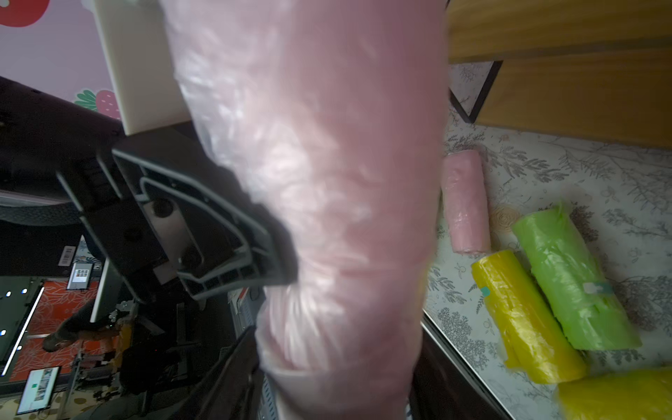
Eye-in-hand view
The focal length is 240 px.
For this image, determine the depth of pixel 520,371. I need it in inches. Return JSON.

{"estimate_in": 11.5}

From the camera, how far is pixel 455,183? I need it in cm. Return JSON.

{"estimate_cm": 35.1}

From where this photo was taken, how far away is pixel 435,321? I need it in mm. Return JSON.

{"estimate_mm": 376}

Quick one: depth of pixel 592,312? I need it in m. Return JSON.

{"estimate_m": 0.230}

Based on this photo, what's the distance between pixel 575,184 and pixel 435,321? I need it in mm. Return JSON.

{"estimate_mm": 254}

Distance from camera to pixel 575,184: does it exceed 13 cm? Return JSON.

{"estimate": true}

